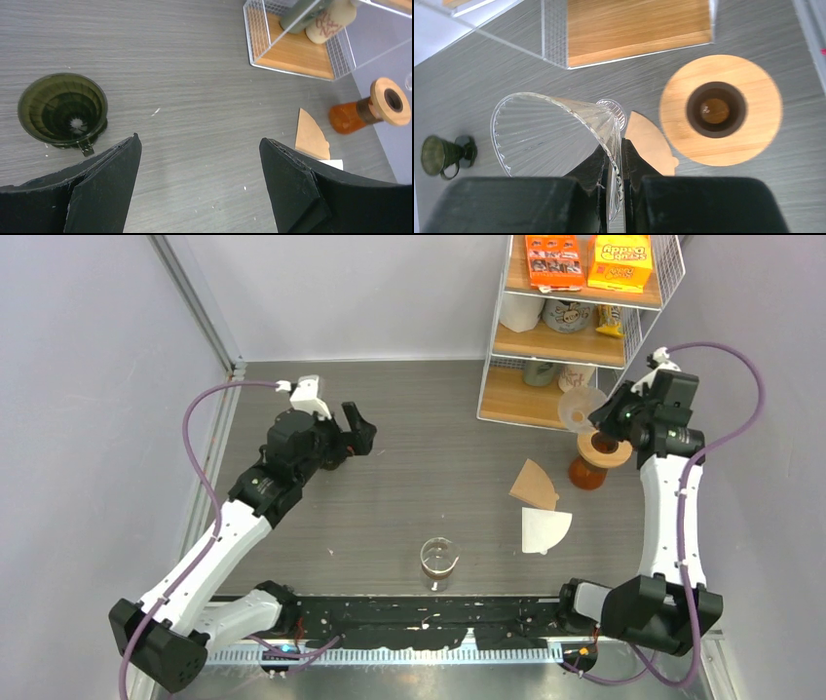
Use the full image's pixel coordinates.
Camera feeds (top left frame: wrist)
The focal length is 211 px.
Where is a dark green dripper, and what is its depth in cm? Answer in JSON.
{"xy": [63, 109], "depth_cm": 33.6}
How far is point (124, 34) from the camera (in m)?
0.446
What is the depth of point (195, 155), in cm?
42.1
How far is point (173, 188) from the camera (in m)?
0.385
